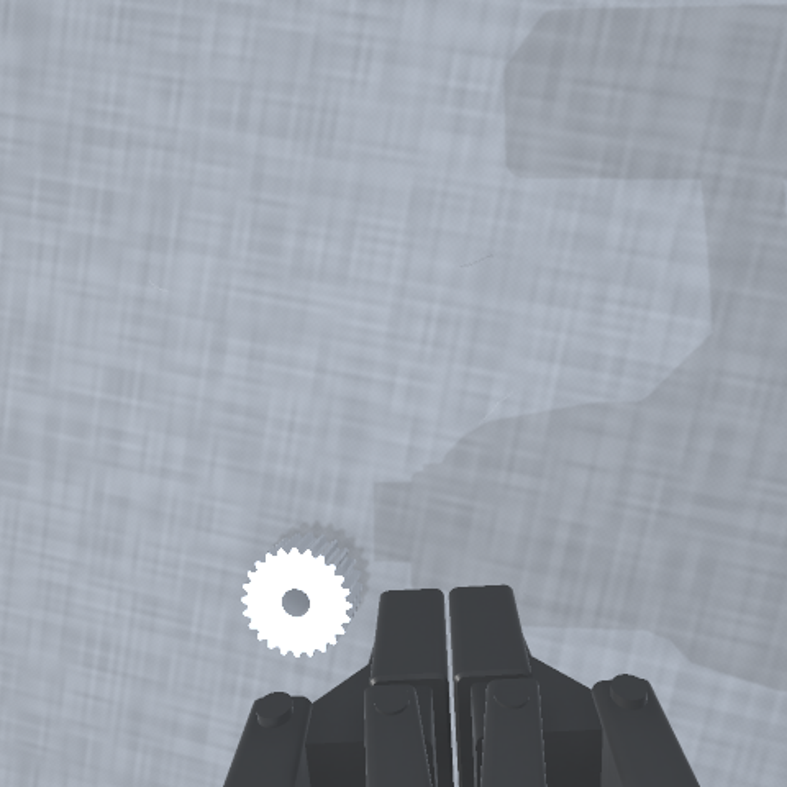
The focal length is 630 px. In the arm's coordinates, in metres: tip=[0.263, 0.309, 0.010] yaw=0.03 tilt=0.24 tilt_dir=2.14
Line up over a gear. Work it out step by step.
Gear: at (292, 609)
Spot straight below the gripper: (464, 573)
Offset right in the picture ≈ -0.038 m
Offset up in the picture ≈ -0.005 m
Picture right, in the arm's axes = (cos(yaw), sin(yaw)) = (cos(0.03), sin(0.03)) = (1.000, 0.030)
Picture up, in the arm's axes = (-sin(yaw), cos(yaw)) = (-0.030, 1.000)
Move = offset right × picture right + offset up × picture up = -0.038 × (1.000, 0.030) + (-0.005) × (-0.030, 1.000) = (-0.038, -0.006) m
Target = tip + move = (0.263, 0.309) + (-0.038, -0.006) = (0.225, 0.303) m
Length of the move = √((-0.038)² + (-0.006)²) = 0.038 m
Lined up before moving (within 0.02 m)? 0.038 ≥ 0.02, so no
